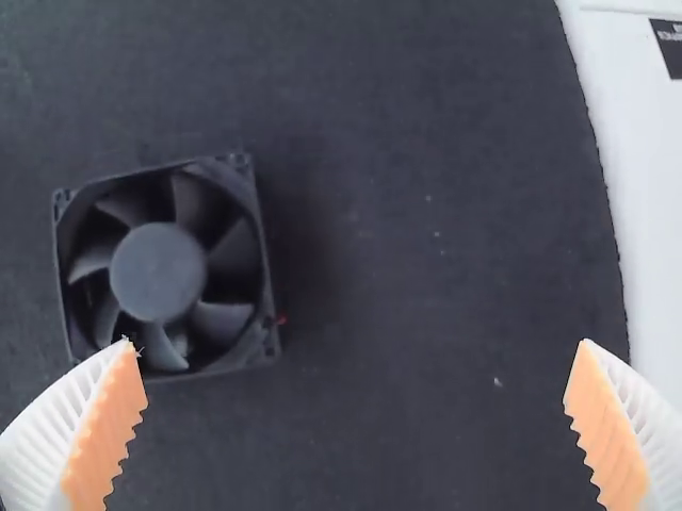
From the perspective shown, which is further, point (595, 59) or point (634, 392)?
point (595, 59)

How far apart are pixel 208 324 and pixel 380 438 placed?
10.0 centimetres

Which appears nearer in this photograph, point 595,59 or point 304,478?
point 304,478

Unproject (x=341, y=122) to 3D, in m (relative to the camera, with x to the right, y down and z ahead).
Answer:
(-0.004, -0.070, 0.275)

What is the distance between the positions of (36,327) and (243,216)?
0.414 ft

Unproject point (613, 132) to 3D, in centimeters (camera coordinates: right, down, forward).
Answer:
(14.7, -7.6, 29.0)

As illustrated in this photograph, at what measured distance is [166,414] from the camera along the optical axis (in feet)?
0.850

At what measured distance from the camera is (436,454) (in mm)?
269

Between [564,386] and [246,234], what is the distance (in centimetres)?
17.3

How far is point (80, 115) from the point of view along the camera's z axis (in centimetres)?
26.4

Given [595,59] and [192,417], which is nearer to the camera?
[192,417]

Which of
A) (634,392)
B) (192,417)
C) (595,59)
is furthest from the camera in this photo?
(595,59)

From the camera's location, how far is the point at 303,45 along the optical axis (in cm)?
27.7

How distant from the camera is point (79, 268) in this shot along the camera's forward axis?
230 mm

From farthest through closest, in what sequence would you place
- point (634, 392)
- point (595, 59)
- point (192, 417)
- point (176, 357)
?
point (595, 59), point (192, 417), point (176, 357), point (634, 392)

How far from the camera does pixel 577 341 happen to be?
0.912 feet

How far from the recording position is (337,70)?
27.7cm

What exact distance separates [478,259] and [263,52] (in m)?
0.148

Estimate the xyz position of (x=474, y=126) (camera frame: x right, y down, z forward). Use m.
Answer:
(0.063, -0.071, 0.280)

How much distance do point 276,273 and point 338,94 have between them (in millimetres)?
92

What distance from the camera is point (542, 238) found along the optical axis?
0.916 feet

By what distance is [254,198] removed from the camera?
23.7 cm

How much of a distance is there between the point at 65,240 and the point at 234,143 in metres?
0.094
